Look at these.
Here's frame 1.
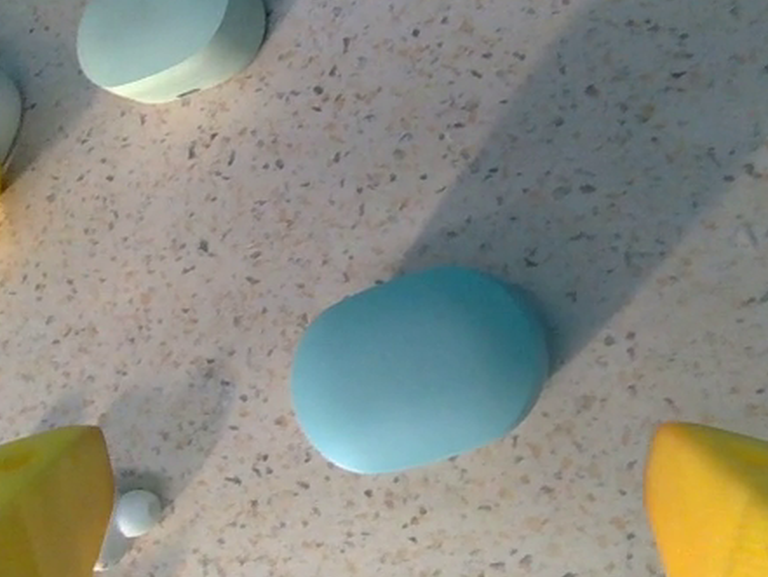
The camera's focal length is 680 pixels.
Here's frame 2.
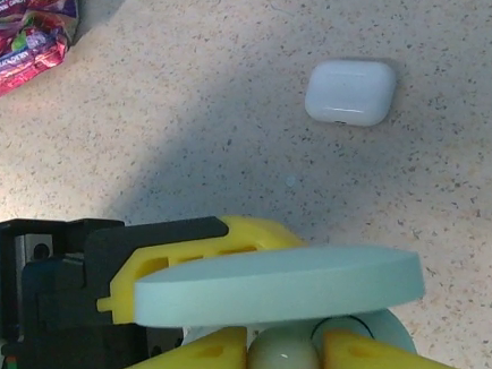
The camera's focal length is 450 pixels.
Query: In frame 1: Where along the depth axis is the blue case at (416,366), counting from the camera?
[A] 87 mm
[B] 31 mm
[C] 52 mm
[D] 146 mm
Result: D
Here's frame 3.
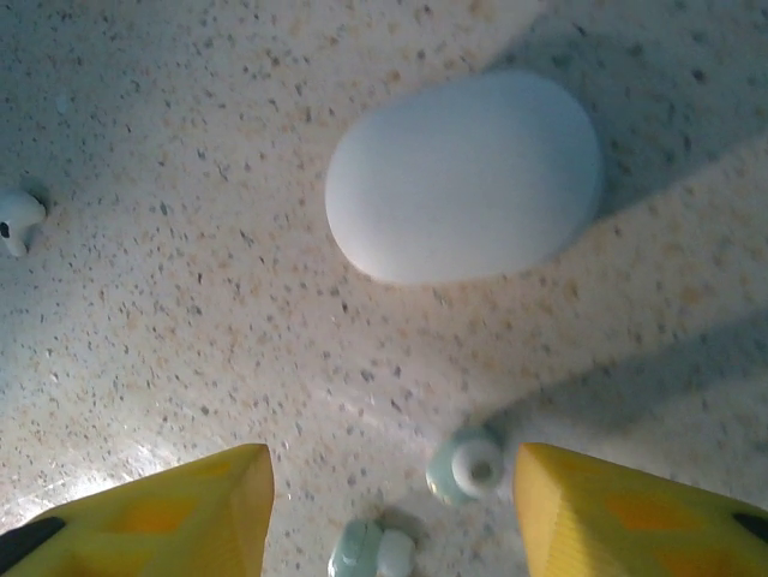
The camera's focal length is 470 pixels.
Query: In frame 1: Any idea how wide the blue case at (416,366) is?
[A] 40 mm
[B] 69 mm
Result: A
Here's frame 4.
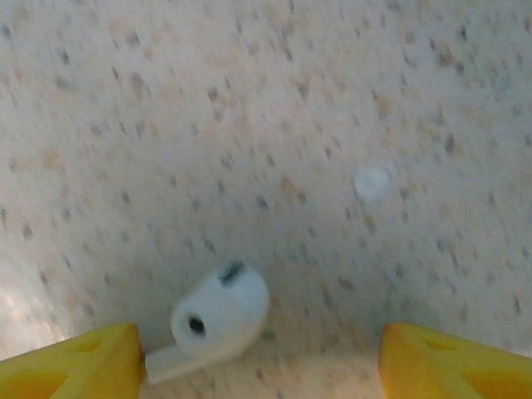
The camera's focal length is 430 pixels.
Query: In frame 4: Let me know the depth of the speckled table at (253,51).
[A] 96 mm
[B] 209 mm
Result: A
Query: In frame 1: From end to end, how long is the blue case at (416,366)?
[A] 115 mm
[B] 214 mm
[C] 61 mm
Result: C
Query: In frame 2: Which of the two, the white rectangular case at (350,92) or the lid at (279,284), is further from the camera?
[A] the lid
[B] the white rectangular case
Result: B
